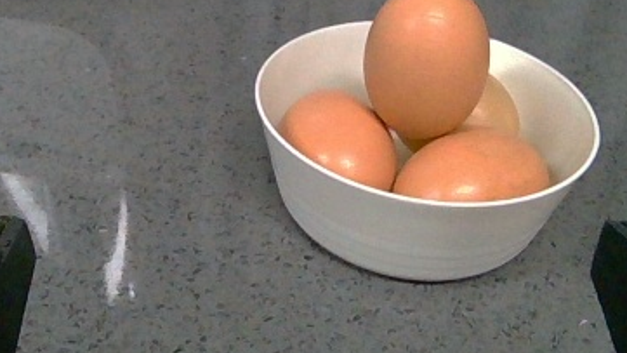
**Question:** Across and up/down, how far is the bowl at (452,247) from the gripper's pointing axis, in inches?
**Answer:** 2.2in to the right; 3.1in down.

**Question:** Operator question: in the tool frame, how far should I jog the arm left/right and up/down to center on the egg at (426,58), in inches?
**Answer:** 2.0in to the right; 1.4in down.

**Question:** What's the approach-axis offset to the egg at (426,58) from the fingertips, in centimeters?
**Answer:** About 12.3cm.

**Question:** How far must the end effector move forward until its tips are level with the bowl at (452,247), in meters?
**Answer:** About 0.082m.

